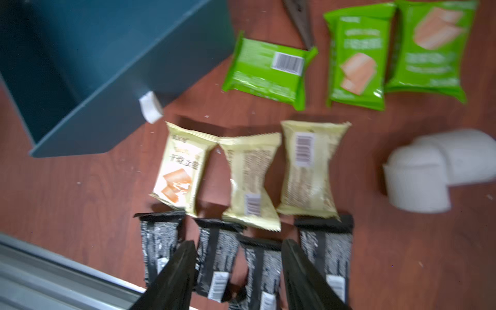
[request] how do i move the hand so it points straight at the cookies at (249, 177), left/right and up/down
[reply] right: 5 millimeters / up: 7 millimeters
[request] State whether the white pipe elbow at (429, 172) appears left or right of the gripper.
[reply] right
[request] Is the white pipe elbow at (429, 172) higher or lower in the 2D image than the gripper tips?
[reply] higher
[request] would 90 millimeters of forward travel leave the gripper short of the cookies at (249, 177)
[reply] no
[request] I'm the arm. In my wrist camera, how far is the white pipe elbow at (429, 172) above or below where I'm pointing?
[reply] up: 21 millimeters
